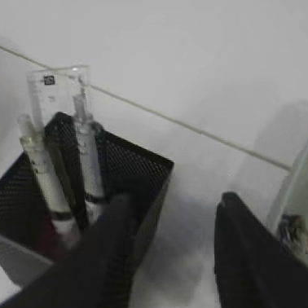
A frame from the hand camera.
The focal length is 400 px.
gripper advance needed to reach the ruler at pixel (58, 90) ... 0.096m
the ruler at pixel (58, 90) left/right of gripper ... left
